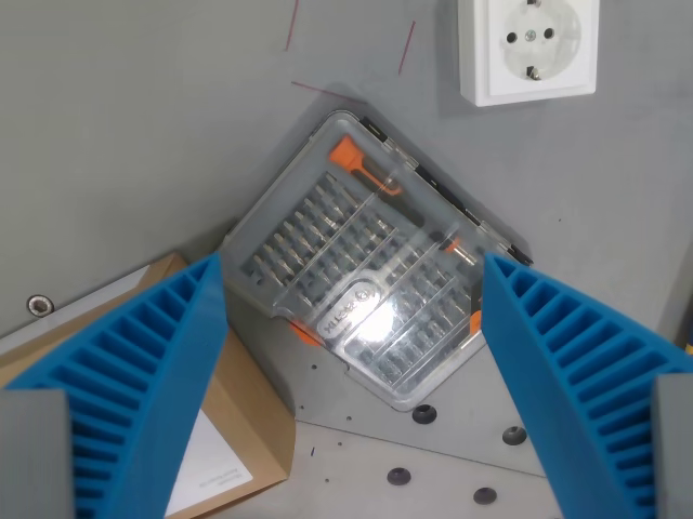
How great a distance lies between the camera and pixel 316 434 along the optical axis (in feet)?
1.597

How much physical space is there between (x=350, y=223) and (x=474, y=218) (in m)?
0.077

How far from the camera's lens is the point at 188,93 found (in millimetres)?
382

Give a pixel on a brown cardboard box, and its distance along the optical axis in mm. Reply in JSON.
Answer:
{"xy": [233, 433], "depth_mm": 407}

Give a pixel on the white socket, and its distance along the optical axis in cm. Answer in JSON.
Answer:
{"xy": [528, 48], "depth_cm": 34.1}

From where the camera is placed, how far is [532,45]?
341 mm

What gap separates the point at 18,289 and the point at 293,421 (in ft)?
0.675

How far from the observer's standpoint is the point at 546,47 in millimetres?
341

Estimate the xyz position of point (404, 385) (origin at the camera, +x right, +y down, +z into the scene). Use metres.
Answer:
(0.037, 0.081, 0.444)

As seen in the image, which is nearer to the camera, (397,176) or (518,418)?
(397,176)

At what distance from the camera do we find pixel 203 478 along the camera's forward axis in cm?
42.4

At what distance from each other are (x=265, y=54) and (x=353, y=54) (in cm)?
5.0

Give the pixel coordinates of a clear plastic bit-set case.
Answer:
(363, 265)

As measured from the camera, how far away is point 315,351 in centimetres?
45.8

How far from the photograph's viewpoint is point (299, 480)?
506mm

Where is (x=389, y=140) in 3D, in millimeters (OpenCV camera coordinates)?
(23, -74, 383)

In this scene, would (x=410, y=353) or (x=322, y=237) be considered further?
(x=410, y=353)

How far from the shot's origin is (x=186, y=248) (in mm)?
424

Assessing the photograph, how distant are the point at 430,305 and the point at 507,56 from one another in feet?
0.521

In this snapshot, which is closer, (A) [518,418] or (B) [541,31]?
(B) [541,31]
